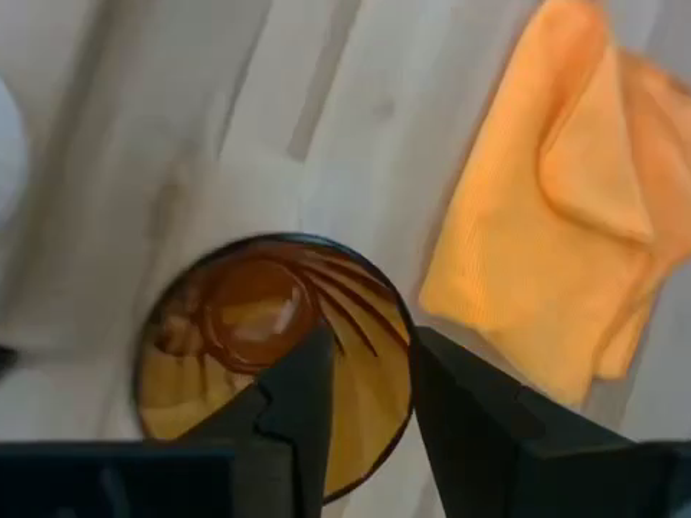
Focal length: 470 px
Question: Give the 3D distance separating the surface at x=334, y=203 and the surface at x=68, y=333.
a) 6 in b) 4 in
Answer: a) 6 in

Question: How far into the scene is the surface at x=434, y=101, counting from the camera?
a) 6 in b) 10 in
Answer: b) 10 in

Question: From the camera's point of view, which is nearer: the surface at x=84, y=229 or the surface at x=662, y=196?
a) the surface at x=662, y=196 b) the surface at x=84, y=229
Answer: b) the surface at x=84, y=229

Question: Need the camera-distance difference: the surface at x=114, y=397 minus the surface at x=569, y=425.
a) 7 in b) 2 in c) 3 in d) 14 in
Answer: a) 7 in

